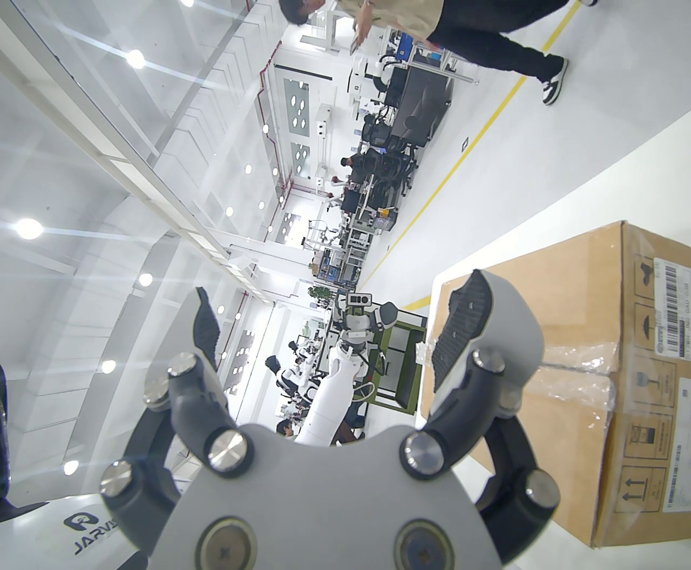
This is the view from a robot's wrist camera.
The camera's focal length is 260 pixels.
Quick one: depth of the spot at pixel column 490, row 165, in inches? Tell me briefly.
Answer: The distance between the lens and the spot at pixel column 490, row 165 is 84.4 in.
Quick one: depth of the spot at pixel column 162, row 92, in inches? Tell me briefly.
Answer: The distance between the lens and the spot at pixel column 162, row 92 is 143.7 in.
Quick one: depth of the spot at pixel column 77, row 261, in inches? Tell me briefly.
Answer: The distance between the lens and the spot at pixel column 77, row 261 is 133.8 in.
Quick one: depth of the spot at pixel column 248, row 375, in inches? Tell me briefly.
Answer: The distance between the lens and the spot at pixel column 248, row 375 is 260.3 in.
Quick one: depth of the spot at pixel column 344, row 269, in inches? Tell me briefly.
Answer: The distance between the lens and the spot at pixel column 344, row 269 is 265.3 in.
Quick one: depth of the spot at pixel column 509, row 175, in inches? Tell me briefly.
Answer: The distance between the lens and the spot at pixel column 509, row 175 is 72.6 in.
